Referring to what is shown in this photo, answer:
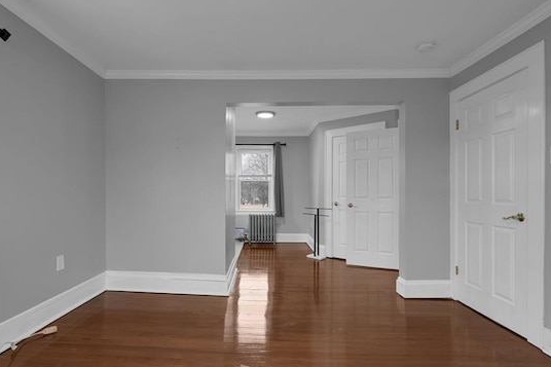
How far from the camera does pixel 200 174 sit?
10.8ft

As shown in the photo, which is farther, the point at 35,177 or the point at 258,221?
the point at 258,221

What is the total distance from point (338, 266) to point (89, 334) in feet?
11.2

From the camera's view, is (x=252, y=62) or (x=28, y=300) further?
(x=252, y=62)

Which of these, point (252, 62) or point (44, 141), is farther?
point (252, 62)

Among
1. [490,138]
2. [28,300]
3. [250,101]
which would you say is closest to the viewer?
[28,300]

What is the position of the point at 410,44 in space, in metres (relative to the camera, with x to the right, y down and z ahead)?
(1.22, -1.26, 2.81)

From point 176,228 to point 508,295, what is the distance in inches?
125

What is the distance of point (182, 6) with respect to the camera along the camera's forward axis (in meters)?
2.16

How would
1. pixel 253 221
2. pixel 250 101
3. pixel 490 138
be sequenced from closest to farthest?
pixel 490 138, pixel 250 101, pixel 253 221

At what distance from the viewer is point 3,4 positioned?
6.51 feet

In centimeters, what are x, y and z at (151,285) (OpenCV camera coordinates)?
(-140, 115, 324)

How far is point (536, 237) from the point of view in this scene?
2.34 metres

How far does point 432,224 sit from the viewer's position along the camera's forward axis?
332 centimetres

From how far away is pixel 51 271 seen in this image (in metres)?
2.43

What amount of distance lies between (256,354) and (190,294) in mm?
1428

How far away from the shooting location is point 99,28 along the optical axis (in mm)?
2430

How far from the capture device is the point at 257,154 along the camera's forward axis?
7.00m

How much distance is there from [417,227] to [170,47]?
3121 mm

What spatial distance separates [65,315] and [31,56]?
2.22 metres

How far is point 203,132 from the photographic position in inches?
130

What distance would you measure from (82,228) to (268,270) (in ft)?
8.10

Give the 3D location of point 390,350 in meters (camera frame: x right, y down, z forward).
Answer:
(0.82, 1.21, 2.18)
